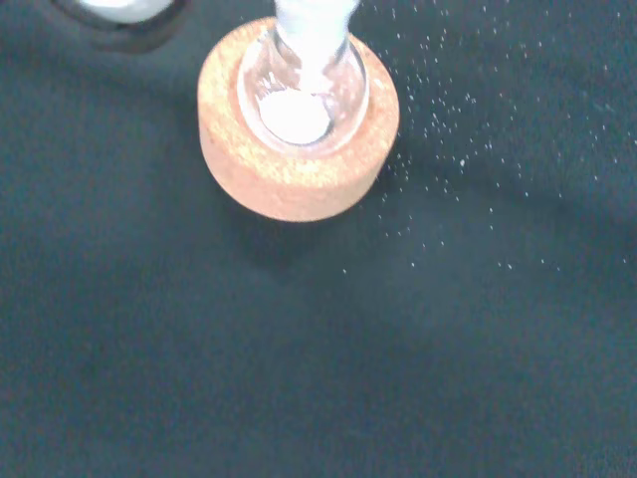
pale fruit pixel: can't see any pale fruit
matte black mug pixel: not in this picture
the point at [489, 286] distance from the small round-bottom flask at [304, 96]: 0.109m
